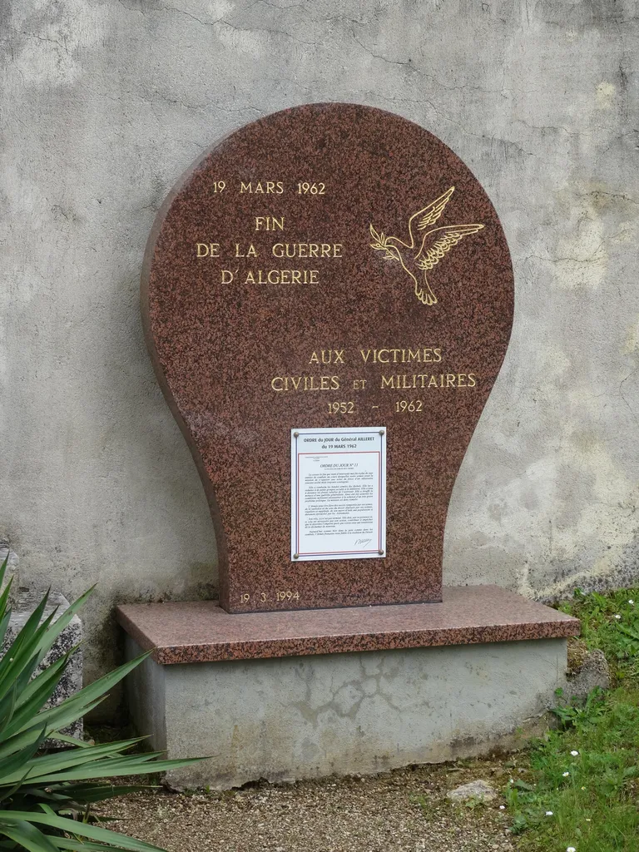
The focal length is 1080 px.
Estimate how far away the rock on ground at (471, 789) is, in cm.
365.8
